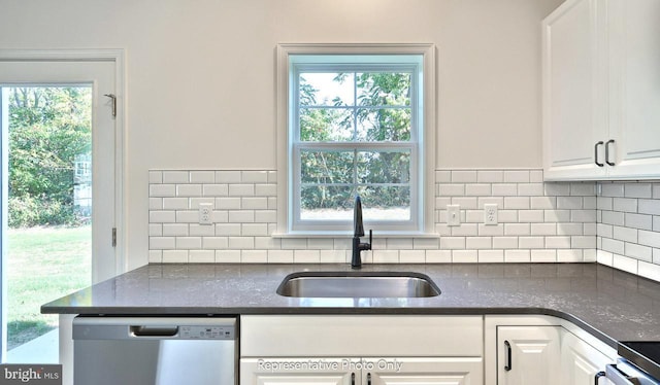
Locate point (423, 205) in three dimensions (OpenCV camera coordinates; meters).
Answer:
(0.51, 0.07, 2.03)

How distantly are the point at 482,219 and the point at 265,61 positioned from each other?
1463 mm

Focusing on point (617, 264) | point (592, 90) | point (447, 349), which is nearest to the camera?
point (447, 349)

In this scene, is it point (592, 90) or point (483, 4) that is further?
point (483, 4)

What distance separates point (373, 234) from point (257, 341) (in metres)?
0.93

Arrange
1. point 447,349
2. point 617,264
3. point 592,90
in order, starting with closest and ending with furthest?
point 447,349 < point 592,90 < point 617,264

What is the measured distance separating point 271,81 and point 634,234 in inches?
76.9

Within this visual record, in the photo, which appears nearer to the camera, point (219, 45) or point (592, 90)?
point (592, 90)

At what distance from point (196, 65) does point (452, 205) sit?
1591 mm

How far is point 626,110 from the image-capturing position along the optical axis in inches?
54.9

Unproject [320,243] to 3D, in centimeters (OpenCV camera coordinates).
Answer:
(-5, 28, 204)

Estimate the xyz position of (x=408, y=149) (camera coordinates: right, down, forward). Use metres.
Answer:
(0.45, -0.25, 2.13)

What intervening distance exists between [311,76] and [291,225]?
0.87m

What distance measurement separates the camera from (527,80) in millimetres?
2018

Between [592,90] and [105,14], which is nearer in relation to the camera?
[592,90]

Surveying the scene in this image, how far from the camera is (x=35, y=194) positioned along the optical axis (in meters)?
2.02

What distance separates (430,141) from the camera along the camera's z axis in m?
2.01

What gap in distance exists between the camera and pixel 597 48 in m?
1.55

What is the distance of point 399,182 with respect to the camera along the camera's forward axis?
2.14 m

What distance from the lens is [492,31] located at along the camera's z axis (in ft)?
6.66

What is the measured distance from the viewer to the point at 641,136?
133 centimetres

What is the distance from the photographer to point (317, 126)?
2146mm

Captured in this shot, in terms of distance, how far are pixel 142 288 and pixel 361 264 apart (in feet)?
3.38
